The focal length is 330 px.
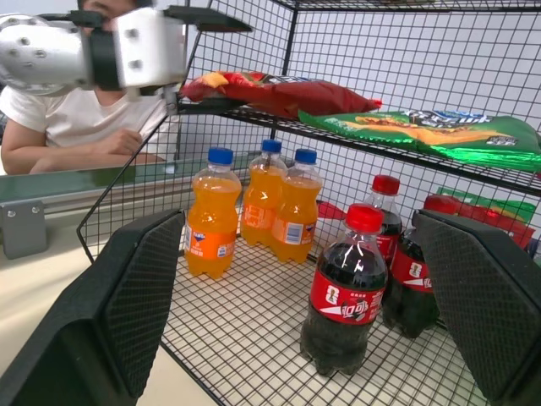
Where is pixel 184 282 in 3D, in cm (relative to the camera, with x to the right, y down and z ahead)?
(-10.2, 9.7, 40.7)

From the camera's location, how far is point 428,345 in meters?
0.371

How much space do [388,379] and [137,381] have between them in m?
0.318

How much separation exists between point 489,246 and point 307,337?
0.896ft

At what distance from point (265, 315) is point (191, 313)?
0.081m

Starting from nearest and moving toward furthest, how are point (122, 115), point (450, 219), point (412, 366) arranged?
point (450, 219)
point (412, 366)
point (122, 115)

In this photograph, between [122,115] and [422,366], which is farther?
[122,115]

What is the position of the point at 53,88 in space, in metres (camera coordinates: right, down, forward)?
(-0.177, -0.094, 0.272)

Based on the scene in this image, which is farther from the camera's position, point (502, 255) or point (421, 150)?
point (421, 150)

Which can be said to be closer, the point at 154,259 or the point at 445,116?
the point at 154,259

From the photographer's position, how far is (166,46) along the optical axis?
0.258 m

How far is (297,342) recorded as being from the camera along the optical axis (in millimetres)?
345

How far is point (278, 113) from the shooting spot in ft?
1.030

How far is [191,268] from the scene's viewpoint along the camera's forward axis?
1.363ft

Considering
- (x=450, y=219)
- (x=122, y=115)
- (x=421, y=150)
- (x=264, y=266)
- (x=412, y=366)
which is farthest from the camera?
(x=122, y=115)

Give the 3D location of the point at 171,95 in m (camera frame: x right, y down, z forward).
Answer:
(-0.088, -0.096, 0.300)

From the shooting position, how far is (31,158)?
0.842 metres

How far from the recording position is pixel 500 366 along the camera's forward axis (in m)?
0.066

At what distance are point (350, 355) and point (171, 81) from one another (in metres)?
0.288

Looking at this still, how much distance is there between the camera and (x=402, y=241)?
358 millimetres

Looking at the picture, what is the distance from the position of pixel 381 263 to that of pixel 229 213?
18.4 centimetres

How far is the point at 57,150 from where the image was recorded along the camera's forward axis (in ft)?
2.841
